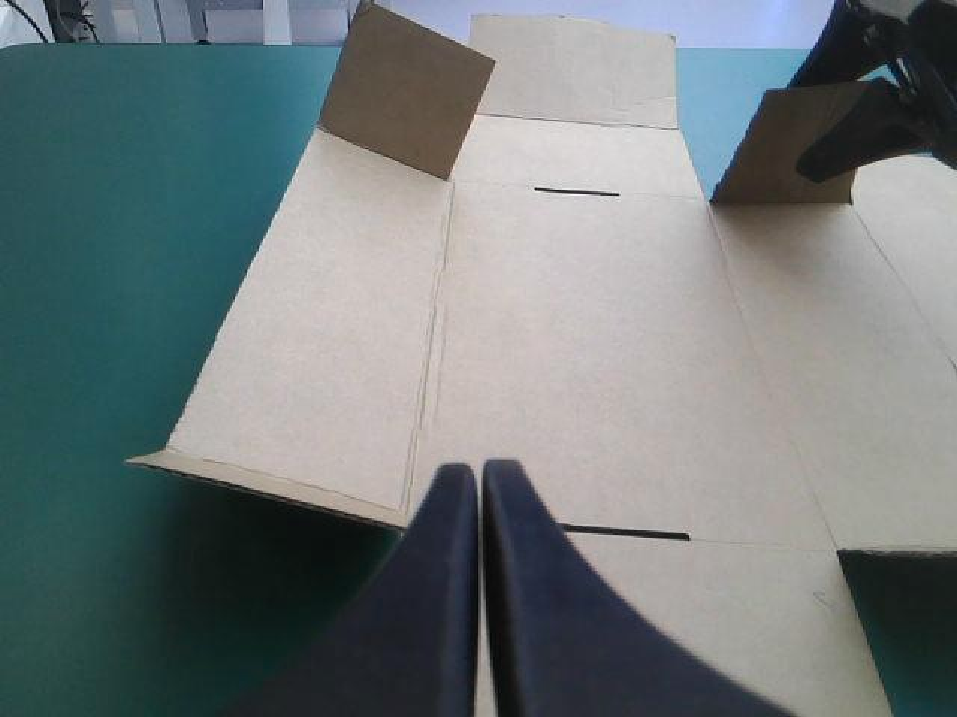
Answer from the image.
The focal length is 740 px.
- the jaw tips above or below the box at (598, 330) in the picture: Below
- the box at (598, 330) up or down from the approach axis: Down
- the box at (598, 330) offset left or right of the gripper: Right: 7.1 centimeters
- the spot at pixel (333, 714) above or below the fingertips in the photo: Below
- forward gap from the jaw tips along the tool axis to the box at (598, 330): 28.1 centimeters
